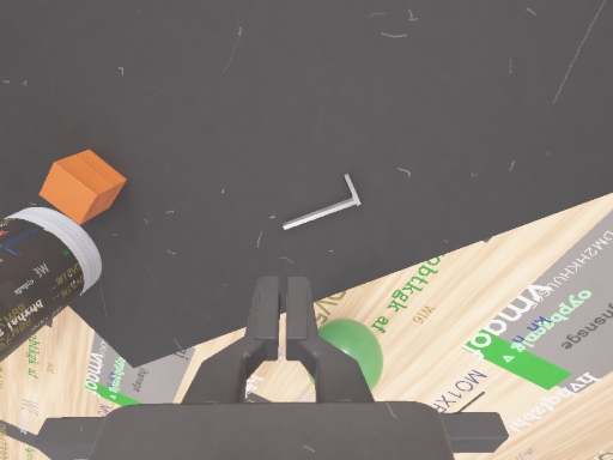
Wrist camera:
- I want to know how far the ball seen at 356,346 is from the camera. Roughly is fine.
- 168 millimetres, roughly.
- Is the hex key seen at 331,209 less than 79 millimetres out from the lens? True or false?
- False.
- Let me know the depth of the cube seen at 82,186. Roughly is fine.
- The cube seen at 82,186 sits about 158 millimetres away.
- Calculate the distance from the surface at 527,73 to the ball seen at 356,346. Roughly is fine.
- roughly 137 millimetres
